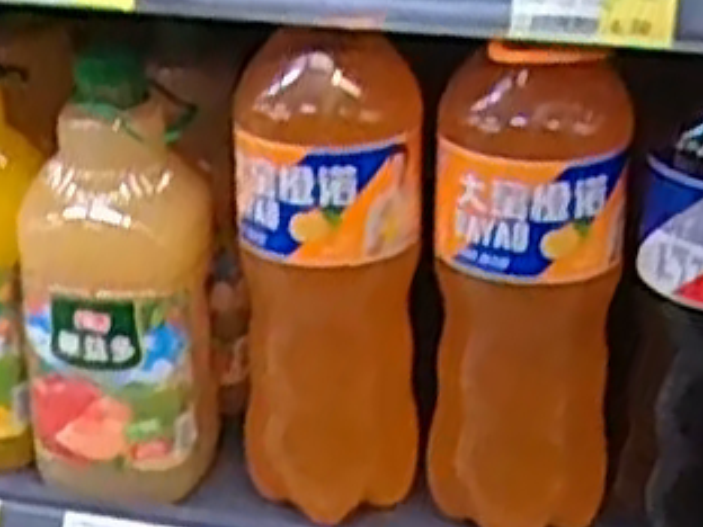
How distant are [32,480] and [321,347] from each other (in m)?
0.23

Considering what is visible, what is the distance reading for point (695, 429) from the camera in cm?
81.4

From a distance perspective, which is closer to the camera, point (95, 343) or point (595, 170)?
point (595, 170)

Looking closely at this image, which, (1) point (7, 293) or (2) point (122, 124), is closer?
(2) point (122, 124)

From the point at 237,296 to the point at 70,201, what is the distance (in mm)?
142

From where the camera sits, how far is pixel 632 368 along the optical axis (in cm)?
81.3

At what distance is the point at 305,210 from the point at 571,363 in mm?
171

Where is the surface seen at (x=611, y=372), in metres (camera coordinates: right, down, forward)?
(0.149, 0.063, 0.828)

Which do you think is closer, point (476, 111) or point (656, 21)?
point (656, 21)

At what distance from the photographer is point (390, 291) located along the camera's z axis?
0.86 m

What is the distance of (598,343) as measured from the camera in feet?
2.67

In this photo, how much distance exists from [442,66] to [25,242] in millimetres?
300

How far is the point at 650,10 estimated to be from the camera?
0.71 meters

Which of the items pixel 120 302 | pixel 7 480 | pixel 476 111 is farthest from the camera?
pixel 7 480

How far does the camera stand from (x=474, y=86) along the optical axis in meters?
0.77

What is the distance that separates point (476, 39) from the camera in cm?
73.8

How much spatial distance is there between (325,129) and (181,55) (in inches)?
4.17

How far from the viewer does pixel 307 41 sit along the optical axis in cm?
78.3

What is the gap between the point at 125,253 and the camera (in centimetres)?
89.8

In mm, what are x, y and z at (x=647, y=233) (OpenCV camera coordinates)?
(159, -16, 775)

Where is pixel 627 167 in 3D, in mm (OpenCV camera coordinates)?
(149, -52, 779)

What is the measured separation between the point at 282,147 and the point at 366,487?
252 millimetres

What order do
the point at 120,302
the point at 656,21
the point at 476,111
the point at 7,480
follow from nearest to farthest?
the point at 656,21 → the point at 476,111 → the point at 120,302 → the point at 7,480
